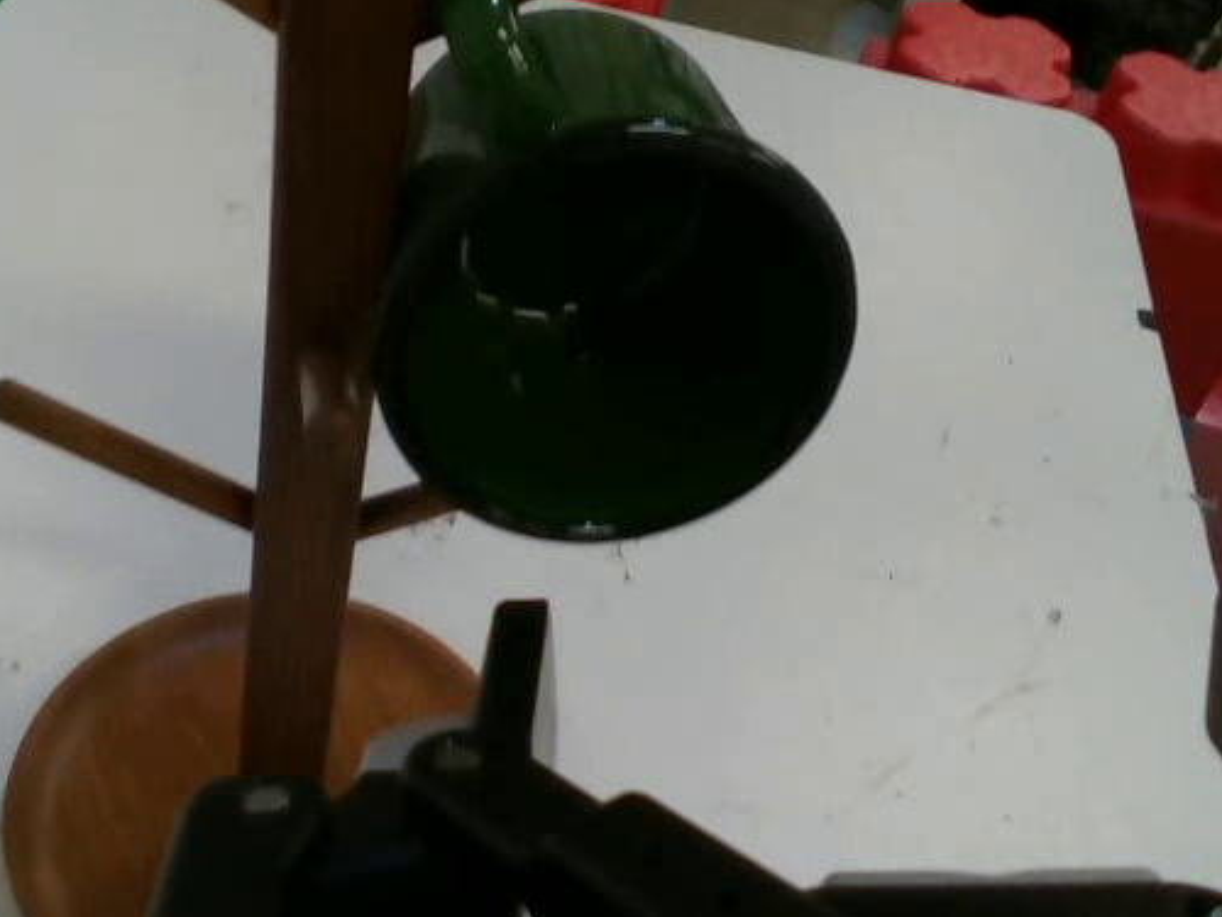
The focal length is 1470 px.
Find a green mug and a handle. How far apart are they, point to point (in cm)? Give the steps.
Green mug: at (617, 341), depth ~ 34.5 cm
Handle: at (519, 101), depth ~ 25.7 cm
Gap in the image plane ~ 4.3 cm
Depth gap = 34.5 - 25.7 = 8.8 cm
Distance = sqrt(gap in the image plane**2 + depth gap**2) = sqrt(4.3**2 + 8.8**2) = 9.8 cm
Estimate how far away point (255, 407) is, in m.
0.578
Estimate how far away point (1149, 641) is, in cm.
56.1
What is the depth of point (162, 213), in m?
0.658
